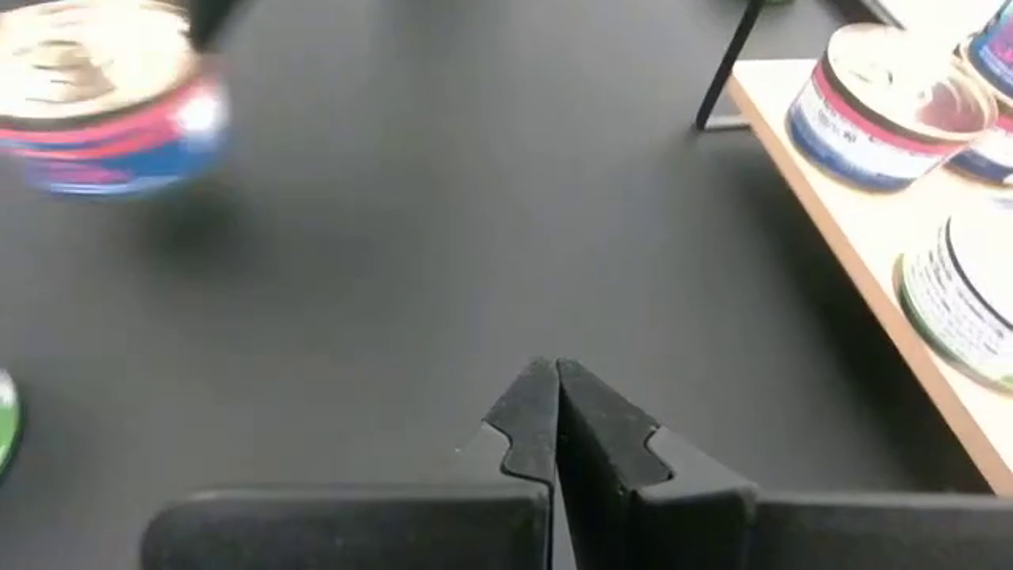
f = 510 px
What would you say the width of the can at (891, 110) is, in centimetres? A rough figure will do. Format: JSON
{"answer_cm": 8}

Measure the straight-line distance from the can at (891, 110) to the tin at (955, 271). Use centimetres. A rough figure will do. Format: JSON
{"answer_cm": 8}

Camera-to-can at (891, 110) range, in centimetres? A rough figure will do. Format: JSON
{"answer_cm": 24}

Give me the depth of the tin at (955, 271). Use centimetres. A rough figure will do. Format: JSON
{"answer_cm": 22}

